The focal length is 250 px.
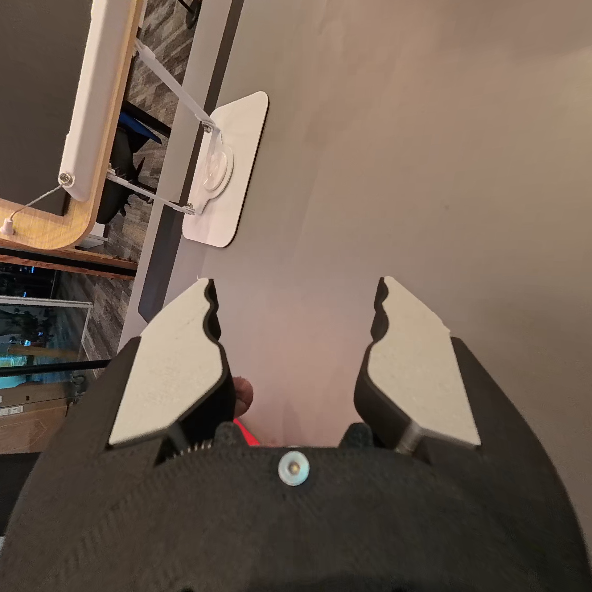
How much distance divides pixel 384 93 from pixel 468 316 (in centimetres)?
21.5

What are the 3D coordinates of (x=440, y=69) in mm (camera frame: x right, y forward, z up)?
(118, 203, 185)

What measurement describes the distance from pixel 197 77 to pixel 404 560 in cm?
69.9

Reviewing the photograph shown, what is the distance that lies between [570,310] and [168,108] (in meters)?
3.33

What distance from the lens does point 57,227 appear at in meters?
0.26

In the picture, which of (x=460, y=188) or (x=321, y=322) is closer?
(x=460, y=188)

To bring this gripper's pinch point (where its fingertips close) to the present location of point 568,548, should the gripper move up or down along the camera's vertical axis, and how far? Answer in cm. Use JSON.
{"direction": "down", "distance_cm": 5.4}

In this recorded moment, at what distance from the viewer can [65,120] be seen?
244 millimetres

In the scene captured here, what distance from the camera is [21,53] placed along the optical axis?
23.6cm

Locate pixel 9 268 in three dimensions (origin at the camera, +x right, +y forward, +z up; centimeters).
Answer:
(-507.9, 440.2, 49.5)

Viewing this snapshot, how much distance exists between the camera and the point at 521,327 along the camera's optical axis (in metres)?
0.15

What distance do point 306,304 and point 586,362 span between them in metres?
0.20

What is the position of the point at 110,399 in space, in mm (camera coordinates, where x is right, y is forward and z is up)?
(-49, 66, -28)

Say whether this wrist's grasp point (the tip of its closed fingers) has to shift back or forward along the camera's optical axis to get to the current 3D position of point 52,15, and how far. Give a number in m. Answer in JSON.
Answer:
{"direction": "forward", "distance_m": 0.092}

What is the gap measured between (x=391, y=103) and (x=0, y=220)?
405mm

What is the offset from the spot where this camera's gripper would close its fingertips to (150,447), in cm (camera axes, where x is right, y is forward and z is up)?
(-3.3, -8.7, -4.5)

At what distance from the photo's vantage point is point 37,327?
4.77 metres

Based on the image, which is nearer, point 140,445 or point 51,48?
point 140,445

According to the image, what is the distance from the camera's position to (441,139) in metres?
0.20

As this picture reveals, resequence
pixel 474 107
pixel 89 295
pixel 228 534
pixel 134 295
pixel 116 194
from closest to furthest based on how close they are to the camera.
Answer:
pixel 228 534 → pixel 474 107 → pixel 134 295 → pixel 116 194 → pixel 89 295

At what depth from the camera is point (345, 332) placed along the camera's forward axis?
0.23 m

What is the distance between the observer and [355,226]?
0.780 feet

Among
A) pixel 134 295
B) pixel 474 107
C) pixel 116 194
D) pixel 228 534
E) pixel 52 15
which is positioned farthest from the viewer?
pixel 116 194

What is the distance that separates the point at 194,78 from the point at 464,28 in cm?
51.5

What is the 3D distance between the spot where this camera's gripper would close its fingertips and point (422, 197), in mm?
137

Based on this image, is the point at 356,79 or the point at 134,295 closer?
the point at 356,79

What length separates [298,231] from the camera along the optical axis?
28.3 centimetres
